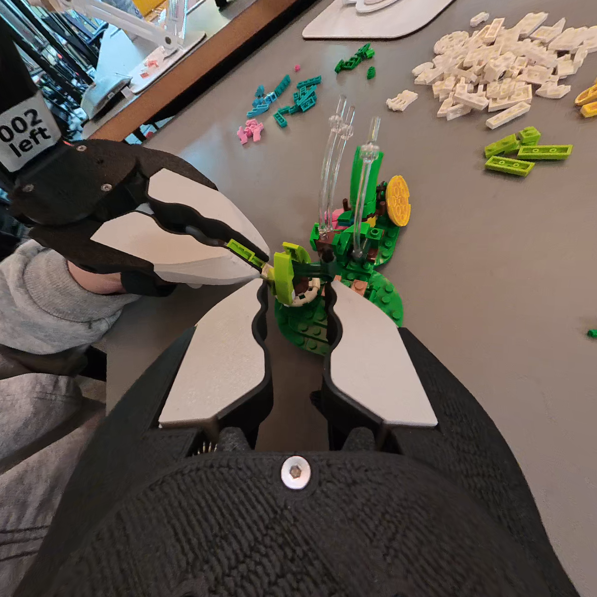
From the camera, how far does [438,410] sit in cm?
6.5

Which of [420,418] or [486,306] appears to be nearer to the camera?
[420,418]

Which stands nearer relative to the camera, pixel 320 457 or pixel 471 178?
pixel 320 457

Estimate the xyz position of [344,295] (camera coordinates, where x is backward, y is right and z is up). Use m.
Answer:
(-0.113, 0.021, 0.001)

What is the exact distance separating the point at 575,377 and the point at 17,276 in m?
0.366

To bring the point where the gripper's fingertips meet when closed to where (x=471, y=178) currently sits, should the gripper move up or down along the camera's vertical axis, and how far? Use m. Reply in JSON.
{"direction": "up", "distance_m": 0.074}

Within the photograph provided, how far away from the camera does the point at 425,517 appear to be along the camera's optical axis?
4.4cm

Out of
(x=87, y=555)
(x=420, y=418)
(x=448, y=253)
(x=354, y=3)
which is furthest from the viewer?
(x=354, y=3)

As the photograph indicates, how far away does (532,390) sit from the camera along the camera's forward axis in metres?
0.112

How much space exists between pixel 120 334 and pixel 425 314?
0.269 meters

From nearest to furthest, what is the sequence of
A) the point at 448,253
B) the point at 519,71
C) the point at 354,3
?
the point at 448,253, the point at 519,71, the point at 354,3

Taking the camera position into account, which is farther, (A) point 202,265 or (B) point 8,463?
(B) point 8,463

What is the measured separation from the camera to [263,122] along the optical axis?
1.066 ft

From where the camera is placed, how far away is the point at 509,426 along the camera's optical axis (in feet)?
0.361

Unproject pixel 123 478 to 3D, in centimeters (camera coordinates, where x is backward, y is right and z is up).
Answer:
(-5.2, -3.7, -3.8)

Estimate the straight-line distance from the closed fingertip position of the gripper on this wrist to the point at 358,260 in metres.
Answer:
0.040

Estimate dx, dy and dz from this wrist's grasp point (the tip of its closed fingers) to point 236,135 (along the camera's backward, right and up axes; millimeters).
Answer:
(-192, -83, 211)

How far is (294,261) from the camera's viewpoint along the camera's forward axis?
0.454 feet

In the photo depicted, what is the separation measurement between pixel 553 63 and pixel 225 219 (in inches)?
9.92

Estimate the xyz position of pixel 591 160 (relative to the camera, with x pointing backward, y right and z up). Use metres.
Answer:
(-0.145, 0.169, 0.080)

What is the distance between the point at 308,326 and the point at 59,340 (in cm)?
25.3

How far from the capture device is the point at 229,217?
150mm

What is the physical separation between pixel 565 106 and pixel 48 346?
18.13 inches

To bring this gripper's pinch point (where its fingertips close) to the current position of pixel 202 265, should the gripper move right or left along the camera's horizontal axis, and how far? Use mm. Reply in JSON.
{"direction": "left", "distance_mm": 52}

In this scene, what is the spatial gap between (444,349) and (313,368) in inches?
2.90

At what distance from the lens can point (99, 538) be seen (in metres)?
0.042

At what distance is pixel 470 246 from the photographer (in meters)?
0.151
